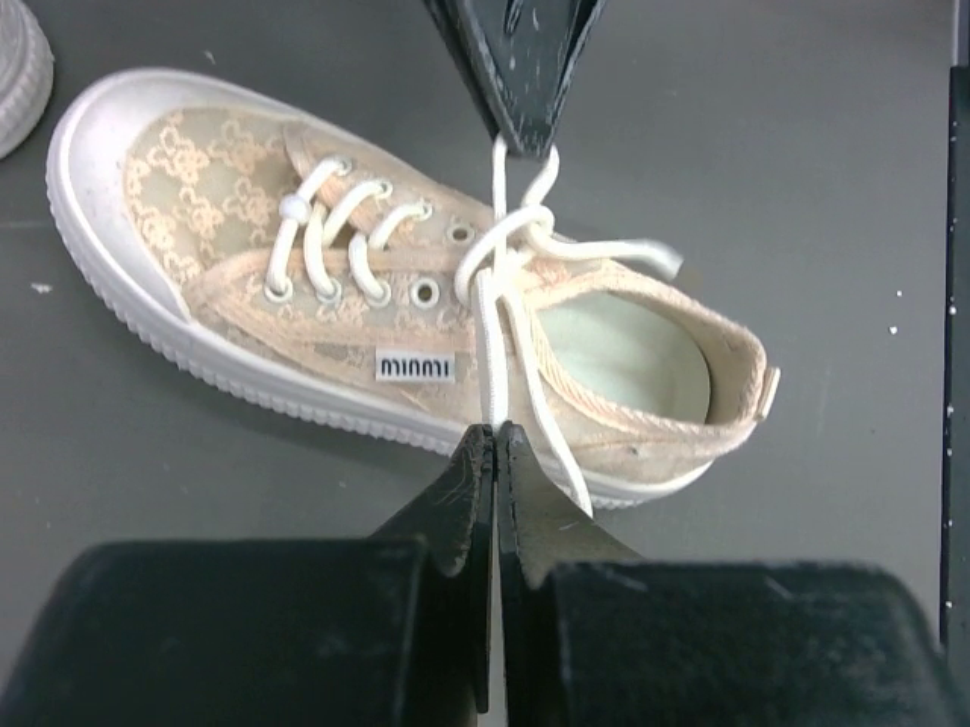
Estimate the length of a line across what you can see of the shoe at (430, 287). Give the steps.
Real span ≈ 22.5 cm
Endpoints: (48, 164), (772, 397)
Span in the image = √((772 − 48)² + (397 − 164)²) = 761 px
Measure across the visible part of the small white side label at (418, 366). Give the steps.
Real span ≈ 2.4 cm
Endpoints: (377, 364), (454, 369)
Span in the image = √((454 − 377)² + (369 − 364)²) = 77 px
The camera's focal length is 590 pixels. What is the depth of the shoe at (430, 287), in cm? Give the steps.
Distance = focal length × real span / span in the image = 590 × 22.5 / 761 = 17.4 cm
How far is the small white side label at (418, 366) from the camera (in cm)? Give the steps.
Distance = focal length × real span / span in the image = 590 × 2.4 / 77 = 18.4 cm
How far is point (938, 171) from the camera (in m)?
0.33
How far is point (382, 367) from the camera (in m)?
0.18
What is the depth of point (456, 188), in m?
0.26
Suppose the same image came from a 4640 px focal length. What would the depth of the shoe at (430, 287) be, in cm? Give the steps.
Distance = focal length × real span / span in the image = 4640 × 22.5 / 761 = 137.2 cm
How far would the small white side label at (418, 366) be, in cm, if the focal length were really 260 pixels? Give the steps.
Distance = focal length × real span / span in the image = 260 × 2.4 / 77 = 8.1 cm
